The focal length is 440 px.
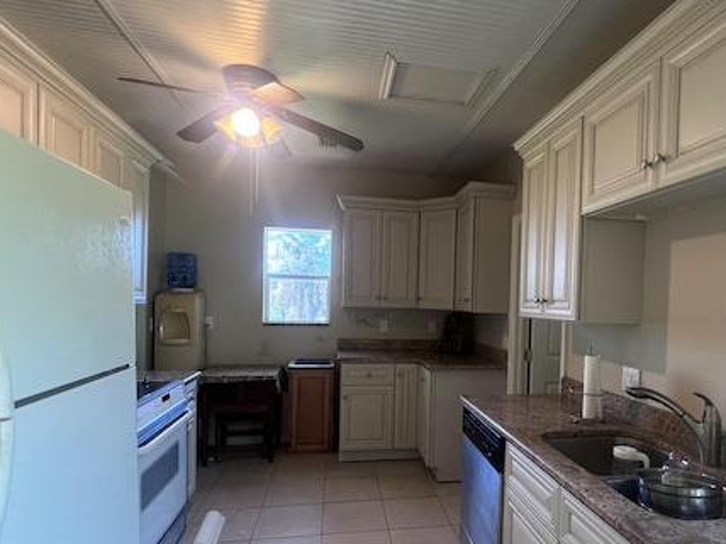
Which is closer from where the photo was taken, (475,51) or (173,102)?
(475,51)

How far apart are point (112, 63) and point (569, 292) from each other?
2780 mm

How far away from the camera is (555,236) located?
2.22 metres

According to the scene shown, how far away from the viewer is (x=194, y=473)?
326cm

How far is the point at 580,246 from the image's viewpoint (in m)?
1.98

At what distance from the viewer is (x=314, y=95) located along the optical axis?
3.01 metres

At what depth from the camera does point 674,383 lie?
66.6 inches

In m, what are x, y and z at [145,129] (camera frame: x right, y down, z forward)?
(-1.68, -1.10, 3.94)

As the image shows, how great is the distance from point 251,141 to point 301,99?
1.81ft

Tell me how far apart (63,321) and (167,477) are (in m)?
1.82

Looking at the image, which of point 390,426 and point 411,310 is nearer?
point 390,426

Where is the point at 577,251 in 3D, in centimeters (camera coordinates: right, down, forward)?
(103, -9, 199)

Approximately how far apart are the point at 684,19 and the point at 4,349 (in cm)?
199

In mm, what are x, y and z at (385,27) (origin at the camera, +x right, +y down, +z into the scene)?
(133, -1129, 2201)

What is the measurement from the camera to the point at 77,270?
1.30 metres

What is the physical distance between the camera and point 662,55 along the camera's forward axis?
1.44m

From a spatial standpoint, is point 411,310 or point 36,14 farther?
point 411,310

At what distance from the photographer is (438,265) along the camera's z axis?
425 centimetres

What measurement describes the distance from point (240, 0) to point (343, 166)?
8.63 feet

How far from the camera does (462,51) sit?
91.5 inches

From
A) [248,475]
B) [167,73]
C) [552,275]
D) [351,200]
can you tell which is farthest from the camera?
[351,200]

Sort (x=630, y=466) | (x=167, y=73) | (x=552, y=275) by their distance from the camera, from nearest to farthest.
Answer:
1. (x=630, y=466)
2. (x=552, y=275)
3. (x=167, y=73)

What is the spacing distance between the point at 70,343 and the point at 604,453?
6.59ft
